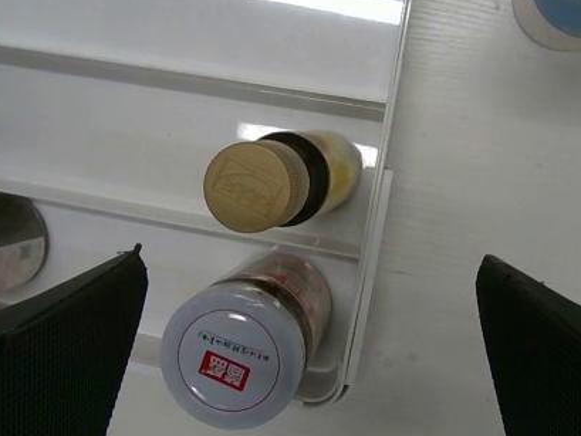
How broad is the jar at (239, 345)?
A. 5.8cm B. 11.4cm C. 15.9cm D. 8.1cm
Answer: A. 5.8cm
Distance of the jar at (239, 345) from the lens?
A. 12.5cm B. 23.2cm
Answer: B. 23.2cm
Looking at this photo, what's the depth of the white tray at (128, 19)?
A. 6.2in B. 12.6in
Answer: B. 12.6in
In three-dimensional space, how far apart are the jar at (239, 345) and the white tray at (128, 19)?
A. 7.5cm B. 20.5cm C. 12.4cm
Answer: B. 20.5cm
